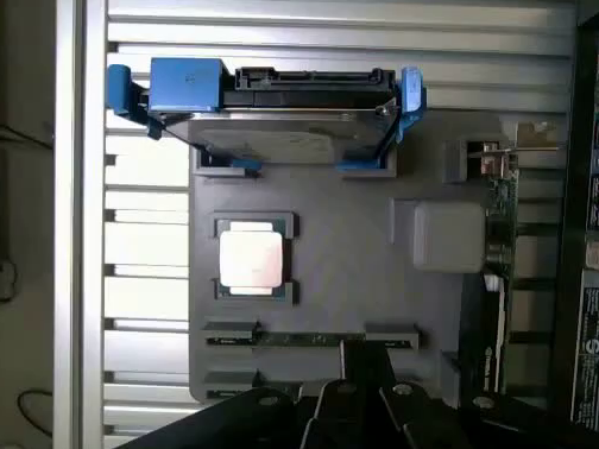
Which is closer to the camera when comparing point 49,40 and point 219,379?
point 219,379

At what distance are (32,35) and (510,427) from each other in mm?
1510

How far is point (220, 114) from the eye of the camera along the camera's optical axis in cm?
18.1

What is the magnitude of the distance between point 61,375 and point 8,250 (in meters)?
1.129

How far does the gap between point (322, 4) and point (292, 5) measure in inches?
0.83

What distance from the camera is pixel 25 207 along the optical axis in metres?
1.291

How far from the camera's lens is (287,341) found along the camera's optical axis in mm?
330

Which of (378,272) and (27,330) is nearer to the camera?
(378,272)

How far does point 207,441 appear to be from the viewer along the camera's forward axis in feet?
0.289

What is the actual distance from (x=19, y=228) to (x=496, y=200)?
1.353 meters

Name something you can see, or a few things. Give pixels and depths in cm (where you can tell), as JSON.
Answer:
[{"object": "square silver CPU", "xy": [251, 260], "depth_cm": 31.7}, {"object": "metal hard drive", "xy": [275, 144]}, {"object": "holder", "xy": [340, 229], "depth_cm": 32.5}, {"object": "ram", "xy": [306, 339], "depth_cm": 32.9}]

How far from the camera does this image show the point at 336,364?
1.082 feet

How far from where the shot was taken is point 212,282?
1.066 feet

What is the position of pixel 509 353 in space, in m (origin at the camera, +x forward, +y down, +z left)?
(0.328, 0.093, -0.151)

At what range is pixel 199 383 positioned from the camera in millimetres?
341

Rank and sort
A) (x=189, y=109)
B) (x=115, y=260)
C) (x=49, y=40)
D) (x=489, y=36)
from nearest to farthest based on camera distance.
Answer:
(x=189, y=109), (x=489, y=36), (x=115, y=260), (x=49, y=40)

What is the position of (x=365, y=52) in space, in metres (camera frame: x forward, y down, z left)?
(0.329, -0.122, -0.047)

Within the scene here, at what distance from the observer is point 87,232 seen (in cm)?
35.0
